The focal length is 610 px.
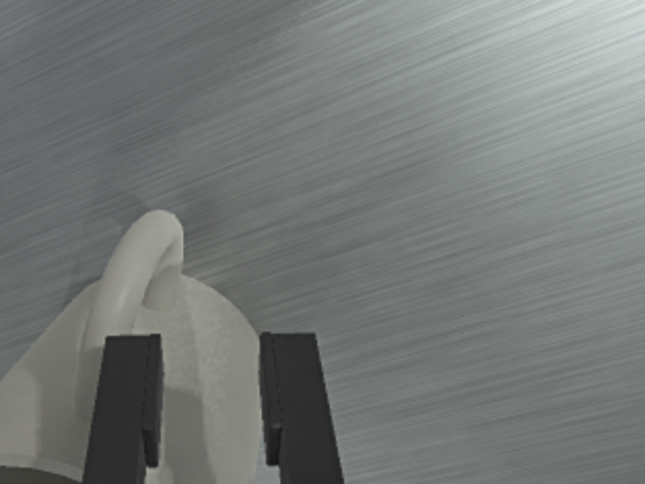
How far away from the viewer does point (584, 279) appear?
19.7 cm

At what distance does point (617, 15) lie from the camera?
170 millimetres

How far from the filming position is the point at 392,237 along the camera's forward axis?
0.193 meters

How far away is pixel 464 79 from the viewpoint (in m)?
0.176
